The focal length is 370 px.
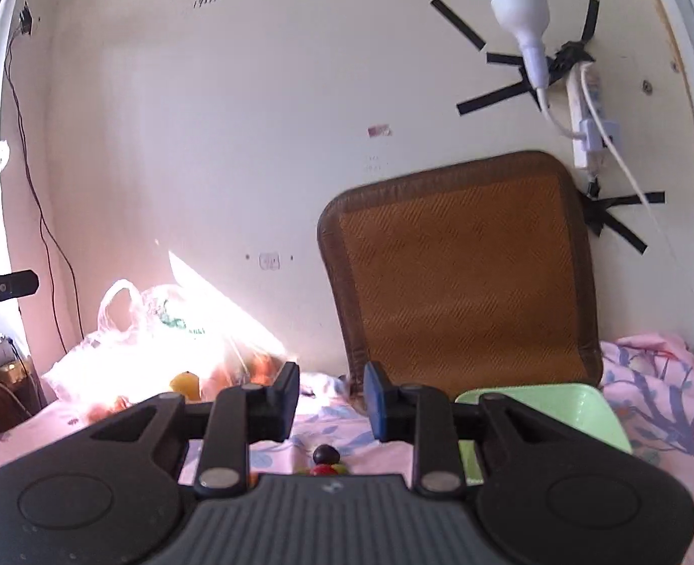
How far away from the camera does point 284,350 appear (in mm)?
621

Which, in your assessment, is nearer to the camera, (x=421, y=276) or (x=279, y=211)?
(x=421, y=276)

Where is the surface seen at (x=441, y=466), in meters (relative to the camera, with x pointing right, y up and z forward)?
(0.017, -0.033, 0.061)

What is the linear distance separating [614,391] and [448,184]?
37.7cm

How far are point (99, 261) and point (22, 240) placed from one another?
0.214 metres

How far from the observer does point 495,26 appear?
433 millimetres

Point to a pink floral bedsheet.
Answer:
[659,391]

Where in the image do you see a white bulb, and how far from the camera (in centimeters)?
(522, 13), 33.3 centimeters

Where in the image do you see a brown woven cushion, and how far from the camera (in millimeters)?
(458,272), 509 millimeters

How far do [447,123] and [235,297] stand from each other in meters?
0.436

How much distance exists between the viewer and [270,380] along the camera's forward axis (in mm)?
593

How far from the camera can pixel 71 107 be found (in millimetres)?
610

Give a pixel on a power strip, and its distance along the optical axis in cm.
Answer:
[586, 115], 39.1 cm

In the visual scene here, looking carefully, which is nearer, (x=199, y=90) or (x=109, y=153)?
(x=199, y=90)

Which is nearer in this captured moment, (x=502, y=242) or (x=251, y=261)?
(x=502, y=242)

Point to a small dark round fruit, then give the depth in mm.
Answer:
(326,454), 377 mm

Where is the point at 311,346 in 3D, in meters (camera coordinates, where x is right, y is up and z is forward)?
(-0.058, -0.104, 0.608)

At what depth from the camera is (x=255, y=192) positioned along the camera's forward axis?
571 millimetres

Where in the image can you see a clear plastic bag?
[146, 341]

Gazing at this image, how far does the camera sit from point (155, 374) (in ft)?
1.788

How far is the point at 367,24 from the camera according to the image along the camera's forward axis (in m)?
0.474

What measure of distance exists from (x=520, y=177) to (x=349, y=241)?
26.1cm

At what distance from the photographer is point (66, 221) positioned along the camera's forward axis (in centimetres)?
67.7
